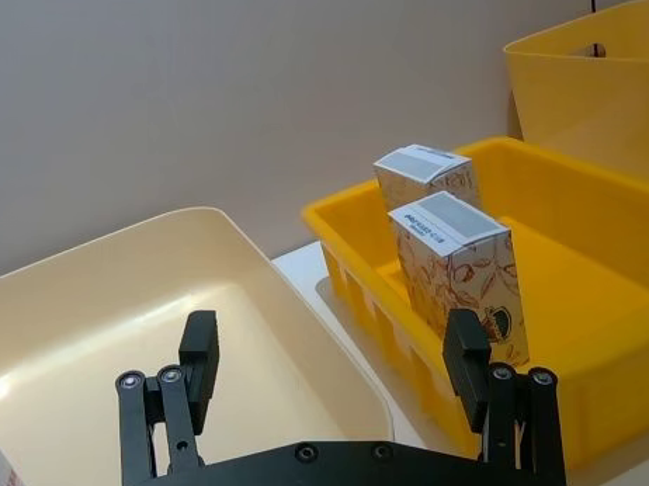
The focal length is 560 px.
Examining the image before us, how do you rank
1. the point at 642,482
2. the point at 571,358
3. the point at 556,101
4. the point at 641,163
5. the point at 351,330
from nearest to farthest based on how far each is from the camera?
the point at 571,358 → the point at 642,482 → the point at 351,330 → the point at 641,163 → the point at 556,101

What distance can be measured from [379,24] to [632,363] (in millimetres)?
358

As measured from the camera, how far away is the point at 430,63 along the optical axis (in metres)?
0.511

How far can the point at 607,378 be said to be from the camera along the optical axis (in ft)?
0.754

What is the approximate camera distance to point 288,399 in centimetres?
33.8

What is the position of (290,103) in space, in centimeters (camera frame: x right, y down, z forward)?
(-3.0, -12.0, 47.1)

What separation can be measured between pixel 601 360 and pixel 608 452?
7.3cm

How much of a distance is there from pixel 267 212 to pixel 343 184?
0.253 ft

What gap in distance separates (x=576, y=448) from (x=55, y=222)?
1.279ft

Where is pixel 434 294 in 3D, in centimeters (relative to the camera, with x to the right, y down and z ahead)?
(5.4, 2.5, 27.5)

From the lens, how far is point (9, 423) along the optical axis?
15.13 inches

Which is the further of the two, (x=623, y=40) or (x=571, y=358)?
(x=623, y=40)

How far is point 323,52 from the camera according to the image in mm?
467

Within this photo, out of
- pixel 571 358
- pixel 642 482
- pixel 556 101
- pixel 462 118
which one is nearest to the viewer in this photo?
pixel 571 358

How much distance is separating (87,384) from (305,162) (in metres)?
0.253

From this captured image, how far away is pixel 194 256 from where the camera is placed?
0.463 metres

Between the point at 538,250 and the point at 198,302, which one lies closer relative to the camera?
the point at 538,250

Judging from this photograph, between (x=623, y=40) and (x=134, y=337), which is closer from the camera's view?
(x=134, y=337)

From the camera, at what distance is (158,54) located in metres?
0.417

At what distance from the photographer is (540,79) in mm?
478

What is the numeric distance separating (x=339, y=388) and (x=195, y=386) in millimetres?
140

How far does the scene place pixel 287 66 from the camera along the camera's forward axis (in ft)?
1.505

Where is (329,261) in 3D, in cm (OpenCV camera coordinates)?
(0.3, 1.3, 40.0)
